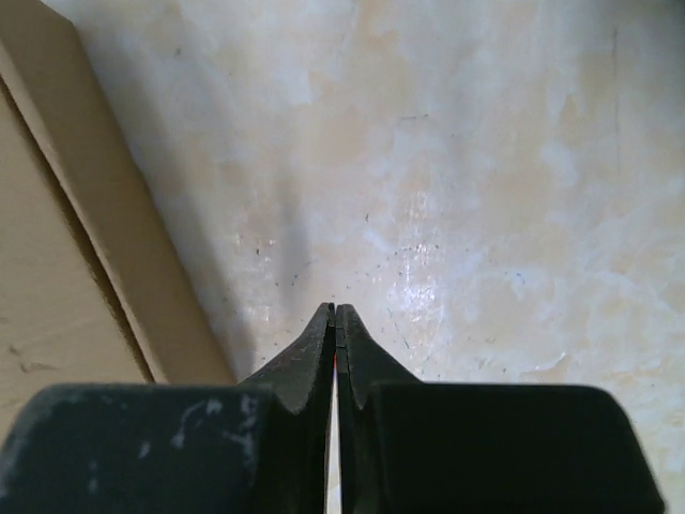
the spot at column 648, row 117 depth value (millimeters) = 197
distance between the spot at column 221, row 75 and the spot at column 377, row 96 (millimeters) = 68
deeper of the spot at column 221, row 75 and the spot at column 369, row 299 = spot at column 369, row 299
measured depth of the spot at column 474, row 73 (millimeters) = 186
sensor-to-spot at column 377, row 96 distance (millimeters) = 185
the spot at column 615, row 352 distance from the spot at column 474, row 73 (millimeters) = 164
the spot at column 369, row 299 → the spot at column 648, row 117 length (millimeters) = 158
